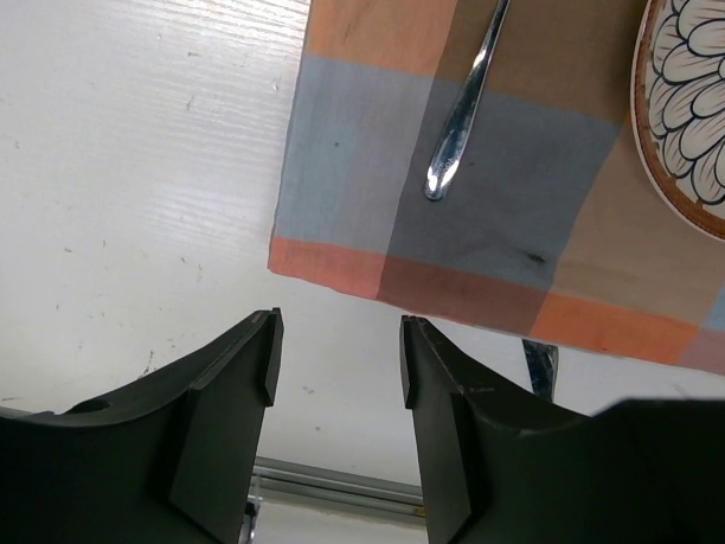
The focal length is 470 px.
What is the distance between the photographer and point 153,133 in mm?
262

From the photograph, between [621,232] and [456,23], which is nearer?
[456,23]

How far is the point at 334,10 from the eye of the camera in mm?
224

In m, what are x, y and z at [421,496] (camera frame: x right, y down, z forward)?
(0.051, 0.196, 0.405)

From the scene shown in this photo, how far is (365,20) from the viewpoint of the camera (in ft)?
0.744

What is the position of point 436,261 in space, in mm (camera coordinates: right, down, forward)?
(45, -6, 285)

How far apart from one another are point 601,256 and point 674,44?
0.378 feet

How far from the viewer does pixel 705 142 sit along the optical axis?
24.4cm

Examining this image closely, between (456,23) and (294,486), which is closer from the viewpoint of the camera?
(456,23)

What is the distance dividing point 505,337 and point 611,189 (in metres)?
0.116

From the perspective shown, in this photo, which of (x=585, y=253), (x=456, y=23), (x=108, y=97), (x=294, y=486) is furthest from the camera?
(x=294, y=486)

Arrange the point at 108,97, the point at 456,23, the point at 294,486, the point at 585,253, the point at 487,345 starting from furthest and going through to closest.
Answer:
the point at 294,486, the point at 487,345, the point at 585,253, the point at 108,97, the point at 456,23

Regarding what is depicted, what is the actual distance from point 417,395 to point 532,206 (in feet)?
0.598

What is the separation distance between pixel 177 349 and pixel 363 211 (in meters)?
0.174

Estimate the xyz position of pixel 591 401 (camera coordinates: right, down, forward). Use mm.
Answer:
(170, 95, 344)

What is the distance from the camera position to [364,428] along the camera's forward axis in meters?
0.367

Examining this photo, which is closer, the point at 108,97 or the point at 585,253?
the point at 108,97

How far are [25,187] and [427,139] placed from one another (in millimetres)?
244

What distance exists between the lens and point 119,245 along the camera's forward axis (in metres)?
0.296

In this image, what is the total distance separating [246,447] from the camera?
4.70 inches

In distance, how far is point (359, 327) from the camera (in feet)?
1.051

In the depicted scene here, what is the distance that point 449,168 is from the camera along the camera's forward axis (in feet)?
0.858

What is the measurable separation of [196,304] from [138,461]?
0.877 ft
